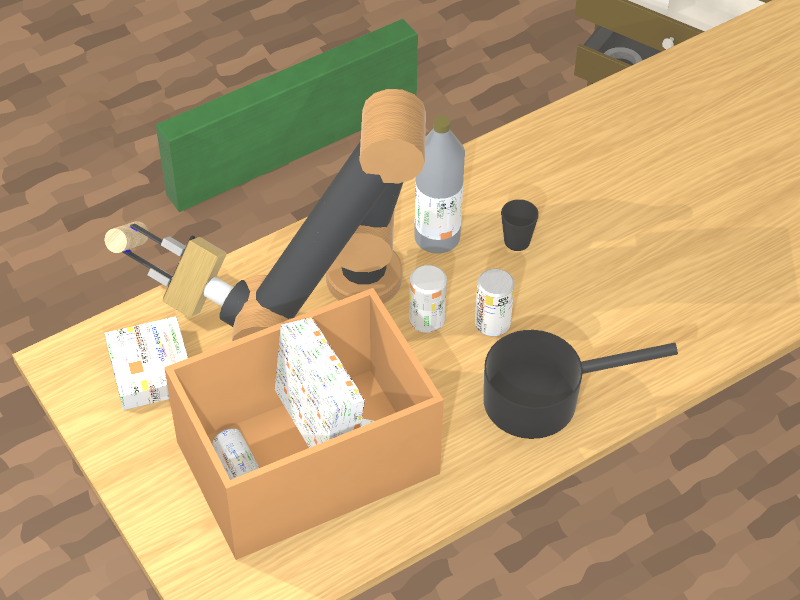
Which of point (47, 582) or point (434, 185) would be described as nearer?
point (434, 185)

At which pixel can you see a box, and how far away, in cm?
(144, 360), 297.1 cm

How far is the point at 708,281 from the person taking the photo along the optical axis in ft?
10.335

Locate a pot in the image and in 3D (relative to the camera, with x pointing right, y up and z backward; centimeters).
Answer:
[543, 380], at (25.7, -14.4, -299.9)

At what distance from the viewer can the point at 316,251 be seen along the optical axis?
9.522 ft

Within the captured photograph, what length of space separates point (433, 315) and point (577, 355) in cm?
27.9

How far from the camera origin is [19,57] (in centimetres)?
472.7

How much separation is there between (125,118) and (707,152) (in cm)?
184.4

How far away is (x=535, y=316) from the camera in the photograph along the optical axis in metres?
3.094

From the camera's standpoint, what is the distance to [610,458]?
3.904 metres

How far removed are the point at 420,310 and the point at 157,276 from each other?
1.586ft

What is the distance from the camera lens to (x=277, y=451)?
2901 mm

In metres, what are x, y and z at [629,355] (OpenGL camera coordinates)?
(0.397, -0.096, -2.902)

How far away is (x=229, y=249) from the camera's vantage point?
4.292 metres

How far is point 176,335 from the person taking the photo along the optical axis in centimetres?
300.6

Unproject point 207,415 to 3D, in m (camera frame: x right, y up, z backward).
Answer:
(-0.330, -0.198, -2.877)

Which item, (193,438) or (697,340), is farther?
(697,340)

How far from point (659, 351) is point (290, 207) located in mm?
1689

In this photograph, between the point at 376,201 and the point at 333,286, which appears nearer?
the point at 376,201
